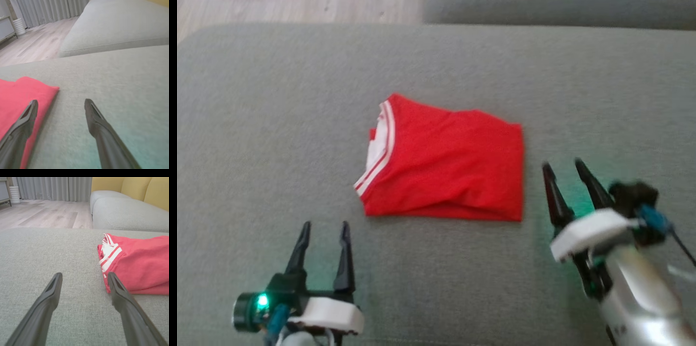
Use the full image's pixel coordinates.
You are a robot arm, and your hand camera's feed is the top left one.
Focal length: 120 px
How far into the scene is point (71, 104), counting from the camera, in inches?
That's 7 in.
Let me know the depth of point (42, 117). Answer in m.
Close to 0.15 m.
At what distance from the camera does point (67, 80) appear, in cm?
I'd say 22 cm.
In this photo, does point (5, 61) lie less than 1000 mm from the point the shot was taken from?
No
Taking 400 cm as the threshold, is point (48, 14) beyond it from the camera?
No
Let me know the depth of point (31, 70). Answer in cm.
Roughly 30 cm.
